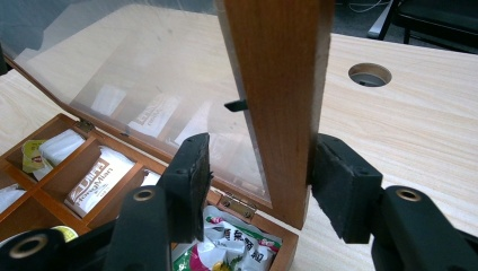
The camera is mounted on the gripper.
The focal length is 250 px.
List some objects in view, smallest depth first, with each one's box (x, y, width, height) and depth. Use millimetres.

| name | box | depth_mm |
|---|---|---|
| green snack packet | [172, 206, 110, 65] | 153 |
| yellow round container | [52, 226, 26, 16] | 163 |
| white sachet | [141, 169, 20, 17] | 190 |
| white sachet | [64, 147, 70, 70] | 217 |
| white sachet | [38, 129, 47, 37] | 224 |
| yellow packet | [21, 140, 25, 33] | 233 |

